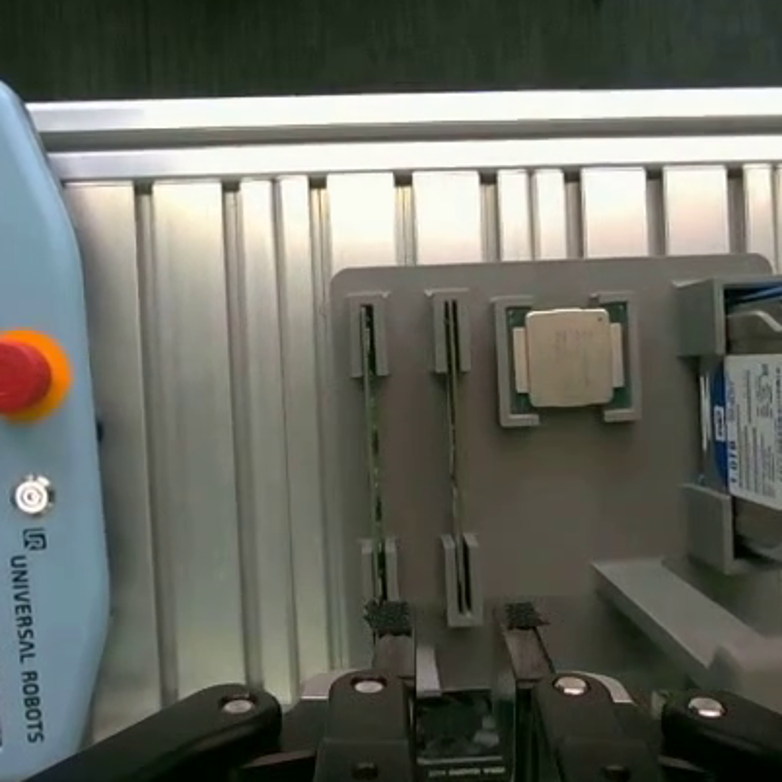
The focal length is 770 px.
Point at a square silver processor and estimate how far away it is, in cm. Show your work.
Position in the image: (565, 349)
Edges: (565, 310), (565, 407)
Span in the image = 407 − 310 = 97 px
Physical span ≈ 4.3 cm
Depth = focal length × physical span / span in the image = 770 × 4.3 / 97 = 34.1 cm
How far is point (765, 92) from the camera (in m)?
0.37
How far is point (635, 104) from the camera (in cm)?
36.4
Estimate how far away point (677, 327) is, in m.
0.36
